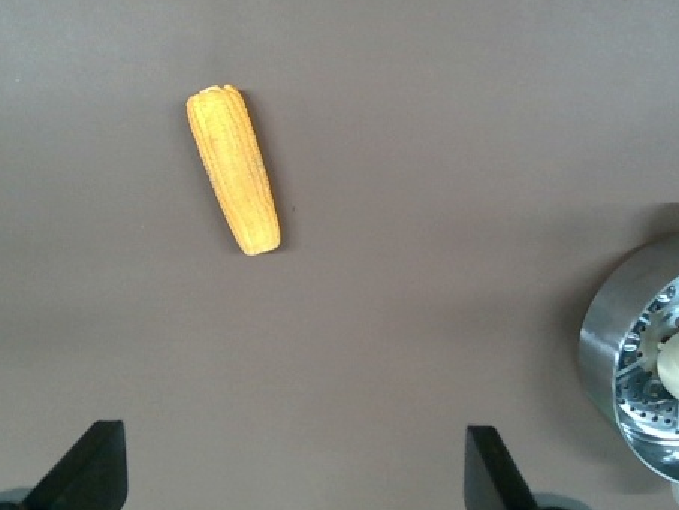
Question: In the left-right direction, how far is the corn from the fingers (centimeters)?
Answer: 7.7 centimetres to the left

